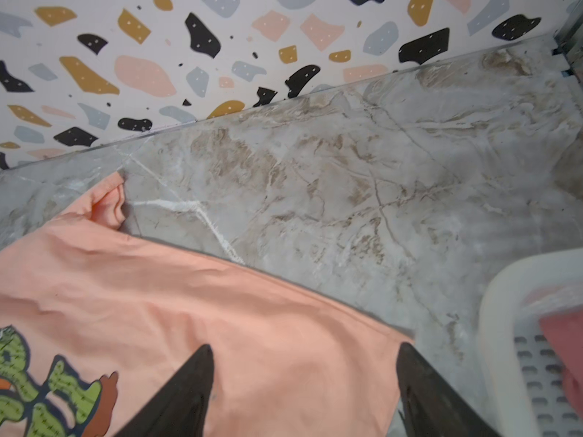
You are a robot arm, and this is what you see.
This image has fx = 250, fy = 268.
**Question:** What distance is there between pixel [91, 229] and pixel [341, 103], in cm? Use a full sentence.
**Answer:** Going straight from pixel [91, 229] to pixel [341, 103] covers 34.3 centimetres.

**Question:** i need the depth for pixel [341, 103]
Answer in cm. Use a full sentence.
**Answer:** Pixel [341, 103] appears at a camera distance of 29.0 centimetres.

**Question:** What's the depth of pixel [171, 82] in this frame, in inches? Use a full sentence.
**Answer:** The camera is separated from pixel [171, 82] by 12.2 inches.

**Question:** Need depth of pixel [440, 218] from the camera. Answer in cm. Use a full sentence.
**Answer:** Seen from the camera, pixel [440, 218] lies at a depth of 22.6 centimetres.

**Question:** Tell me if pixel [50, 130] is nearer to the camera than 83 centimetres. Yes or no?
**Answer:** Yes.

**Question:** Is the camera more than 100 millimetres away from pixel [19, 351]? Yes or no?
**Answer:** Yes.

